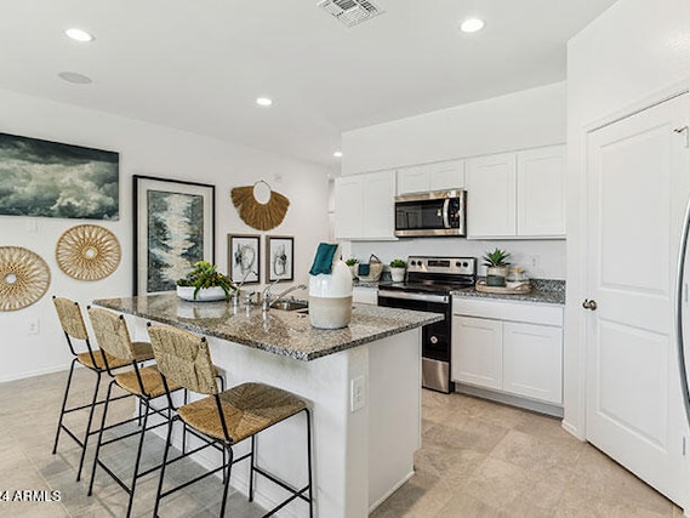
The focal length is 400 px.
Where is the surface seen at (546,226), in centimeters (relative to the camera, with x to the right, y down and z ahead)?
(169, -27, 326)

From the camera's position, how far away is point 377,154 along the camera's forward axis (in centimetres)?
470

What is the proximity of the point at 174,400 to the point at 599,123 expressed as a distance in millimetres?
3287

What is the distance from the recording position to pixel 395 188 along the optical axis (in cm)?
429

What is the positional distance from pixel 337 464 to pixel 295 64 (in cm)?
284

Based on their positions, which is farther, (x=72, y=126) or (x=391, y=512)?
(x=72, y=126)

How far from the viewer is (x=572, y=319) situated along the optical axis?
8.77 ft

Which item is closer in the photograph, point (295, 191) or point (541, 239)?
point (541, 239)

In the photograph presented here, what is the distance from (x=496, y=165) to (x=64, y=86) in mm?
3955

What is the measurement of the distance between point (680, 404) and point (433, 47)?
8.64 ft

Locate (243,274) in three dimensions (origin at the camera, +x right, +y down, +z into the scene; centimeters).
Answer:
(-144, 22, 570)

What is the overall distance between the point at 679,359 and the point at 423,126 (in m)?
3.39

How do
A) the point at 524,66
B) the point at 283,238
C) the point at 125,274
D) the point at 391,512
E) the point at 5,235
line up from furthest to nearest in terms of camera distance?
the point at 283,238
the point at 125,274
the point at 5,235
the point at 524,66
the point at 391,512

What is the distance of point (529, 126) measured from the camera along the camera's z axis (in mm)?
3550

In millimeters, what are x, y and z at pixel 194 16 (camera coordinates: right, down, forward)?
(-936, -1516, 2523)

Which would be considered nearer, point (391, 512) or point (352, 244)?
point (391, 512)

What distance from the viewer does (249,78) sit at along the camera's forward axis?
11.2 ft

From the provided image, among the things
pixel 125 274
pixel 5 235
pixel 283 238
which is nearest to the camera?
pixel 5 235

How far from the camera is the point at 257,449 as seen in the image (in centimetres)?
205

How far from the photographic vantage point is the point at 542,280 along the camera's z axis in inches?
140

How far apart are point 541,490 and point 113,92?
4.58 metres

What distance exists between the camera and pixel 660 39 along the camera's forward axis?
1986 millimetres

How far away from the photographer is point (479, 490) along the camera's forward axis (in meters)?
2.10
